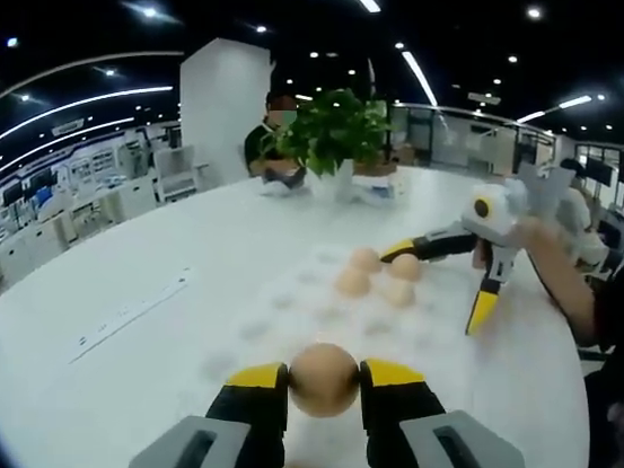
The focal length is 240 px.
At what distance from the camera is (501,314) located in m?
0.24

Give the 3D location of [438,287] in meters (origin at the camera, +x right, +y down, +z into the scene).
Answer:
(0.154, 0.063, 0.258)

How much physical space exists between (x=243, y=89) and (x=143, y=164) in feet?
5.71

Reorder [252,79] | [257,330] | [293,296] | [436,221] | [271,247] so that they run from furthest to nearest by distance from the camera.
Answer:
[252,79] > [436,221] > [271,247] > [293,296] > [257,330]

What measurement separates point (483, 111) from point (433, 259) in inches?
234.82

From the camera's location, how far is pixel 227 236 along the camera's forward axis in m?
0.51

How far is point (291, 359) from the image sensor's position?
0.18 metres

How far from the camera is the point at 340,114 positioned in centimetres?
58.8

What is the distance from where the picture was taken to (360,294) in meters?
0.25

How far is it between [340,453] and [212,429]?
4.12 inches

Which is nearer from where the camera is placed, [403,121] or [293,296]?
[293,296]

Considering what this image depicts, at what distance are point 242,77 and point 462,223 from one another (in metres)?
3.69

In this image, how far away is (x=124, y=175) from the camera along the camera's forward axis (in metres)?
2.42

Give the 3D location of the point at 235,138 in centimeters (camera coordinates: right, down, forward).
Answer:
(-107.8, -136.1, 306.2)

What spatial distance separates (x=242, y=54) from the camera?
273.6cm

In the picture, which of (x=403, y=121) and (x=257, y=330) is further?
(x=403, y=121)

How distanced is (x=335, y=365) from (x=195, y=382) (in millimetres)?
134

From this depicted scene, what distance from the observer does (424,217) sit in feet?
1.95

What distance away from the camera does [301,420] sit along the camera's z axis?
0.13 meters

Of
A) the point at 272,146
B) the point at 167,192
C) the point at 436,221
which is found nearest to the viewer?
the point at 436,221

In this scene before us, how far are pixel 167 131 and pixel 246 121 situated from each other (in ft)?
7.74

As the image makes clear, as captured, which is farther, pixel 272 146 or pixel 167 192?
pixel 167 192

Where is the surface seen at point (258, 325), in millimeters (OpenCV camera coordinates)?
(-52, 89, 218)
